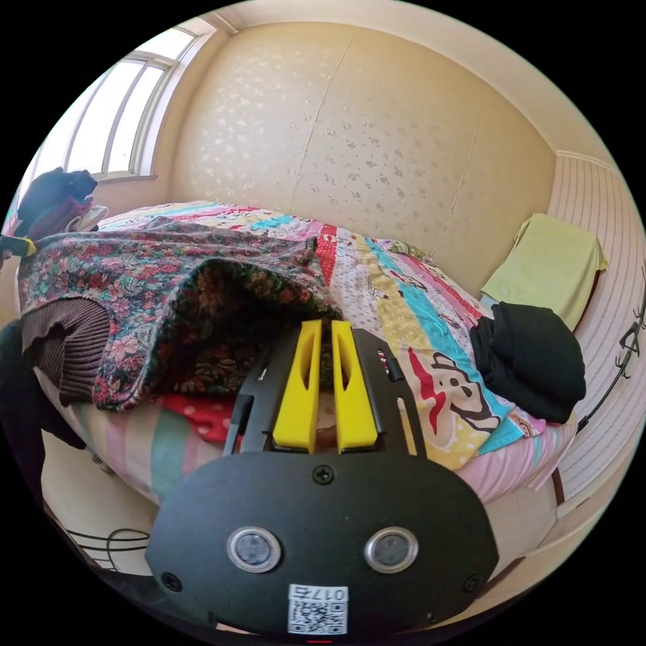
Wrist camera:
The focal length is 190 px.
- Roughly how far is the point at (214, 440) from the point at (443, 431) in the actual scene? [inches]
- Roughly 8.9in
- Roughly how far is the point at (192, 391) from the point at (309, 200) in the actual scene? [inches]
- Roughly 67.2in
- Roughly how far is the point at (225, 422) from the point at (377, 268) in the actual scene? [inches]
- Roughly 27.9in
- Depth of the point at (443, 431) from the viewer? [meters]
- Roughly 0.171m
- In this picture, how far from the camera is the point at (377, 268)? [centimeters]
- Roughly 69.0cm
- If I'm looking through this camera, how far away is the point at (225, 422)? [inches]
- Roughly 4.4in
